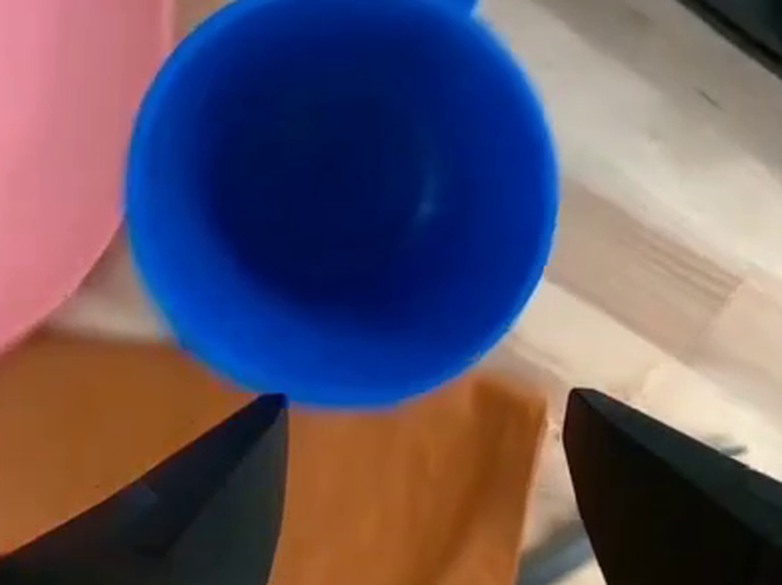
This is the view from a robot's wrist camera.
Input: Would the hand remain short of the orange napkin at (32, 435) following a 50 mm forward move along its axis? True or false?
Output: True
Input: The orange napkin at (32, 435) is the target. How far do I shift sideways and vertically to align?
Output: Approximately 127 mm to the left and 65 mm down.
